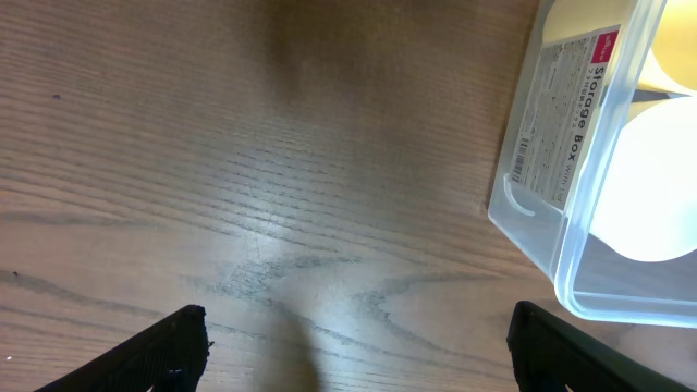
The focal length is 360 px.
**My camera shows the container at pixel (x=591, y=34); should I move up or down in this frame to point straight at it?**
up

**Lateral offset, tool tip to the container at pixel (x=591, y=34)?**
109 mm right

**Report the distance the container at pixel (x=591, y=34) lies ahead of the fingertips along the gripper's heading.**
104 mm

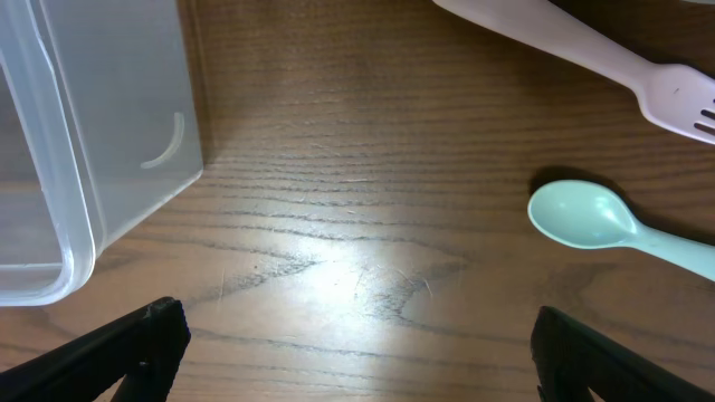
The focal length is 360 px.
**My camera shows the white fork at pixel (x=674, y=89); should I move up or down in this frame to point straight at it?**
up

**Lateral offset, tool tip to the white fork at pixel (x=674, y=89)?**
139 mm right

**Report the distance the teal spoon at pixel (x=579, y=213) lies ahead of the fingertips along the gripper's heading.**
87 mm

